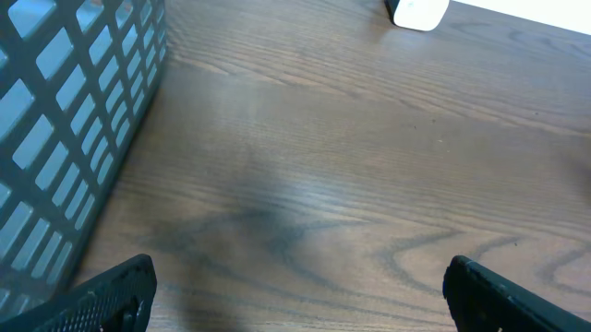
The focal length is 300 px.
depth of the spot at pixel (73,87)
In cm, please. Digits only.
16.2
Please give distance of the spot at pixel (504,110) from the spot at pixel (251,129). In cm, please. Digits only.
41.3
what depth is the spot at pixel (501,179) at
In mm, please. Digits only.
397
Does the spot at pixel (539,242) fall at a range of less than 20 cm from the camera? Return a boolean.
False
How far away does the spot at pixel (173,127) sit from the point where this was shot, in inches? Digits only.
12.6
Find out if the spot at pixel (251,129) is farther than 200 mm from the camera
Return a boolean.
True
